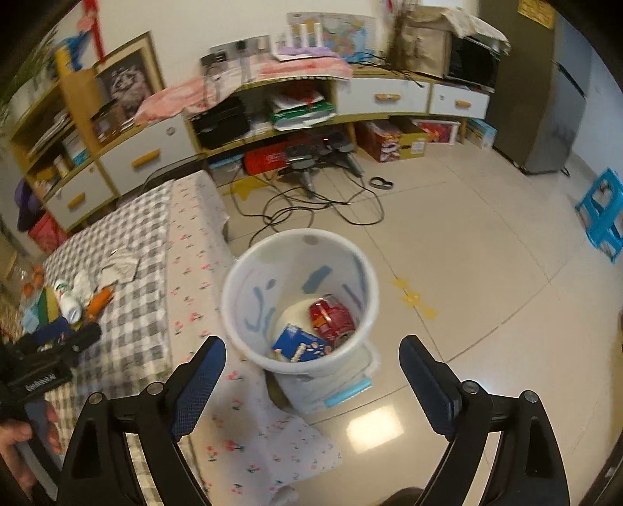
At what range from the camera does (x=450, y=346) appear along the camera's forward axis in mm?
508

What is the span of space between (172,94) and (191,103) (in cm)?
13.1

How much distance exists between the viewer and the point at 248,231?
2.517 feet

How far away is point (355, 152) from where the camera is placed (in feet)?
3.308

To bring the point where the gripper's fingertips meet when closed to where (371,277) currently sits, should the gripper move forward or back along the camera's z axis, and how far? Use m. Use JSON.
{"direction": "forward", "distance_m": 0.141}

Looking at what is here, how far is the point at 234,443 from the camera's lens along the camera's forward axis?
178 mm

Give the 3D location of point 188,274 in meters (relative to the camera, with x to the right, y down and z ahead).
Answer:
(-0.169, 0.001, 0.296)

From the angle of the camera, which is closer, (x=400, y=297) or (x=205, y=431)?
(x=205, y=431)

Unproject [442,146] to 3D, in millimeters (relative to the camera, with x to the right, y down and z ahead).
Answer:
(722, -713, 1059)

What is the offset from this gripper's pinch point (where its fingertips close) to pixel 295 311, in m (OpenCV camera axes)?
(-0.032, 0.034, 0.315)

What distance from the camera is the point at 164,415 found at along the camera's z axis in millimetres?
57

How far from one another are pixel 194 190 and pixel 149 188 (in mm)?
336

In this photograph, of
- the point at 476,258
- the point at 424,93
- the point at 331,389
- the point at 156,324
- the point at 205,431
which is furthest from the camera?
the point at 424,93

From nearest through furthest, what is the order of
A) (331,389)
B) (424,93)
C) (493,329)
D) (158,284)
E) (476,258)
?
1. (158,284)
2. (331,389)
3. (493,329)
4. (476,258)
5. (424,93)

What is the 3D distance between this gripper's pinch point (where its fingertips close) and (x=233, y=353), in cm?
15.1

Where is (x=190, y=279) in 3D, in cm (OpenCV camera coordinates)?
(-16.2, 0.7, 29.1)

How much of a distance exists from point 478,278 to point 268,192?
79.4 centimetres

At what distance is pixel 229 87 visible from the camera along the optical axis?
582 millimetres

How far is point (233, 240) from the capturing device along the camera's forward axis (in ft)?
2.473

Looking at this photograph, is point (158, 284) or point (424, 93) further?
point (424, 93)

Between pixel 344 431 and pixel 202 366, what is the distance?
1.568ft

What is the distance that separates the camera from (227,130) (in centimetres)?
71.6

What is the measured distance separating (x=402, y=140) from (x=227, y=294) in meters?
0.984

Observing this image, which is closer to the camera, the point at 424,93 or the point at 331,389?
the point at 331,389

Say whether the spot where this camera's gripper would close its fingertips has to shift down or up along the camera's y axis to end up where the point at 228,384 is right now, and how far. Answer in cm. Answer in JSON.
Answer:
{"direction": "down", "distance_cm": 7.5}

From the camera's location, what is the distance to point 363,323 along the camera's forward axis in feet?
0.801

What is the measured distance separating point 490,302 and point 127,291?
2.768 feet
